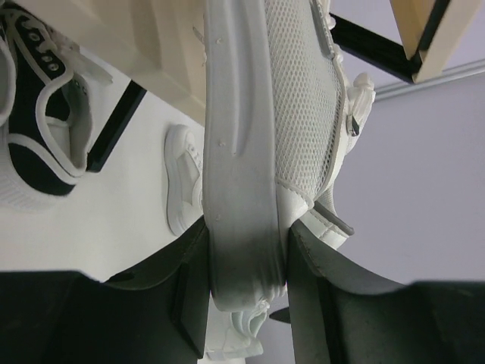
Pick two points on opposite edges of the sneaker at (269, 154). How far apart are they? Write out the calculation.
Actual size: about 6.3 cm
Opposite edges: (205, 154), (344, 156)
Size in pixels = sqrt((344 - 205)^2 + (156 - 154)^2) = 139 px
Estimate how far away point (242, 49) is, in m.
0.12
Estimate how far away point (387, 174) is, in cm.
80.7
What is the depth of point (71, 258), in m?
0.36
